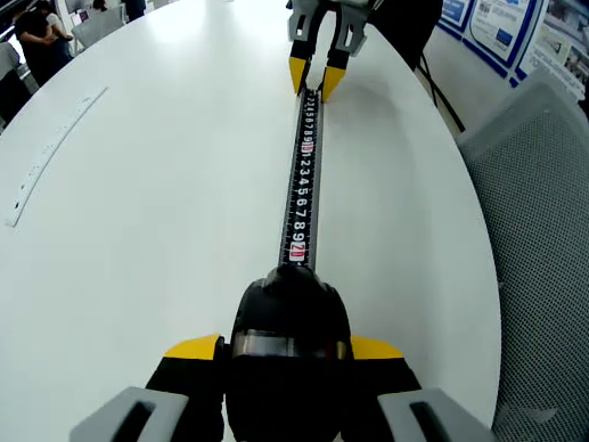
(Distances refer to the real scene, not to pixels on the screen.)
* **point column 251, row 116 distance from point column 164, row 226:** 0.146m.
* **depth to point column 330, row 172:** 0.207m.
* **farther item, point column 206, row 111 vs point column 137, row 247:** Point column 206, row 111.
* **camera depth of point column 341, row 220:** 0.183m.
